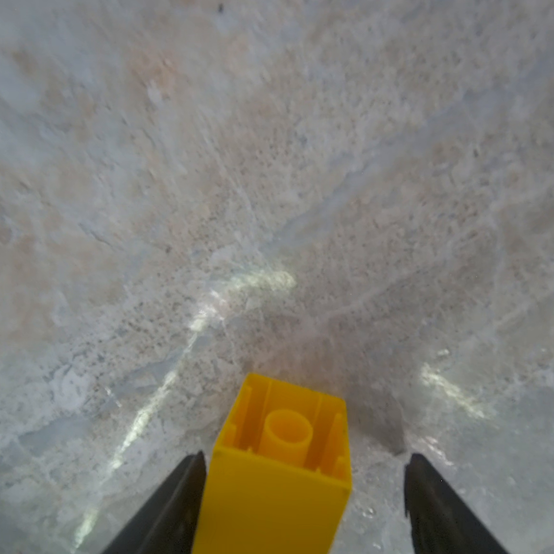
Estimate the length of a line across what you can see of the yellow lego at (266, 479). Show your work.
True span ~ 3.1 cm
Edges: (209, 467), (348, 497)
Span in the image = sqrt((348 - 209)**2 + (497 - 467)**2) = 142 px
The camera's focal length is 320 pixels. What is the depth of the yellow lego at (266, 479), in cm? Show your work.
Depth = focal length * true span / span in the image = 320 * 3.1 / 142 = 7.0 cm
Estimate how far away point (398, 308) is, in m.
0.09
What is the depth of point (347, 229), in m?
0.09
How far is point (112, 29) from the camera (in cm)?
8.0
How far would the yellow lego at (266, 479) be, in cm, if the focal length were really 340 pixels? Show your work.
Depth = focal length * true span / span in the image = 340 * 3.1 / 142 = 7.4 cm
